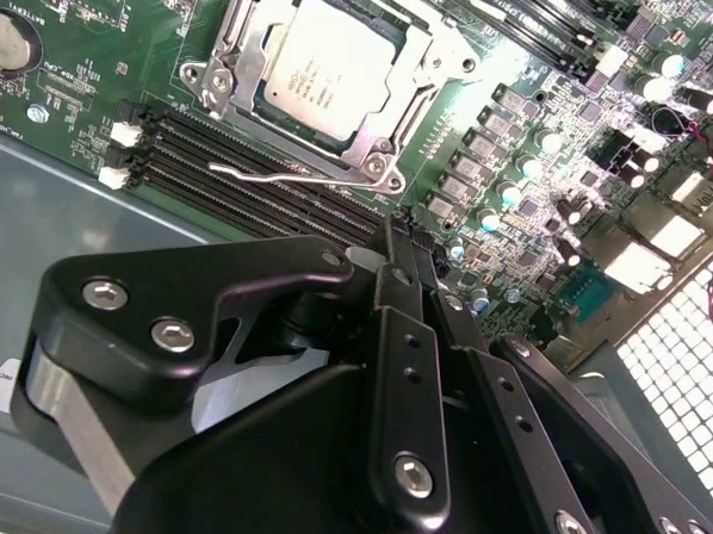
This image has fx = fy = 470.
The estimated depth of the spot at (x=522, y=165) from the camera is 19.6 centimetres.
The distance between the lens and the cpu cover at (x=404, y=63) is 17.8 centimetres.
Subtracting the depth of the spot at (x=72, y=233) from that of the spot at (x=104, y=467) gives -12.5 centimetres.
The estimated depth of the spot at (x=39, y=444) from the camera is 7.9 centimetres.
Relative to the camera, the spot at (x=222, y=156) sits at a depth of 20.4 centimetres.
